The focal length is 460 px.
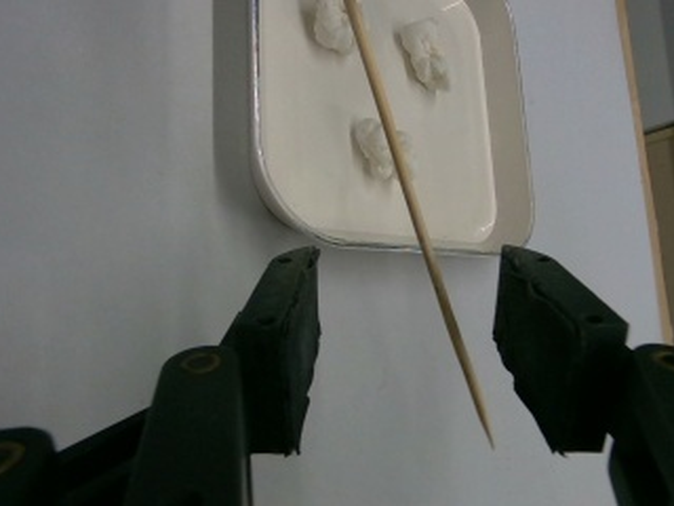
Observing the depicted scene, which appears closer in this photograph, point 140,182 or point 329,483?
point 140,182

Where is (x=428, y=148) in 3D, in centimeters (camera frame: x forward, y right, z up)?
(20.3, 4.1, 4.7)

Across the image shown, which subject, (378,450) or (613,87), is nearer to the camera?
(378,450)

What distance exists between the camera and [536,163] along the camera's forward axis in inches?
10.44

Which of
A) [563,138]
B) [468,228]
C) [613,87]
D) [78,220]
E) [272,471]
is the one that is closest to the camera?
[78,220]

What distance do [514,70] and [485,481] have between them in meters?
0.200

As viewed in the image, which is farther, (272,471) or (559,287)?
(272,471)

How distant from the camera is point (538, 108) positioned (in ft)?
0.911

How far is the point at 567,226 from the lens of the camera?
10.98 inches

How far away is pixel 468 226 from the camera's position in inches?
8.39

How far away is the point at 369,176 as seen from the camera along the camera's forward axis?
0.179 meters

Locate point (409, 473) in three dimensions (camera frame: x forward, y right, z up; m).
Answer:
(0.173, 0.028, -0.084)

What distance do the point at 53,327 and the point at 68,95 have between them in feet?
0.194

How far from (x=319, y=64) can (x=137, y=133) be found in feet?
0.241

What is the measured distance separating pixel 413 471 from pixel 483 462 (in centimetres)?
4.5

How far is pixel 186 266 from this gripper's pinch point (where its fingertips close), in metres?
0.064

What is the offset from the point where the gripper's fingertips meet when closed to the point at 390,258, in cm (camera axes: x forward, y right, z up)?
(7.2, 0.5, 0.4)

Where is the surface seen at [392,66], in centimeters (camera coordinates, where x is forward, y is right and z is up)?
(19.6, 2.4, 8.1)

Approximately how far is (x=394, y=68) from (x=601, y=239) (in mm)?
207

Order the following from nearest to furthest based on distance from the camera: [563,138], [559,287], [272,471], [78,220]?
[559,287]
[78,220]
[272,471]
[563,138]

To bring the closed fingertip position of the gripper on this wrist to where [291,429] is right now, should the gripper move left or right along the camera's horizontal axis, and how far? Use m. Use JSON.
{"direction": "left", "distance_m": 0.024}

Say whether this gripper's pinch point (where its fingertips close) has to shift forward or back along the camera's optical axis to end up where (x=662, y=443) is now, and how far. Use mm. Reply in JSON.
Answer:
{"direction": "back", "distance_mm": 60}

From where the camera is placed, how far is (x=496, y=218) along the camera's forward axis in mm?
226

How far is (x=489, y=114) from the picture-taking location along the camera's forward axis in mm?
235

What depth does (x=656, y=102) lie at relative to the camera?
1.014 meters

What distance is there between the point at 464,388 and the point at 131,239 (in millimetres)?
147

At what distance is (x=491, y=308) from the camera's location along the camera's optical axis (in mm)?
219
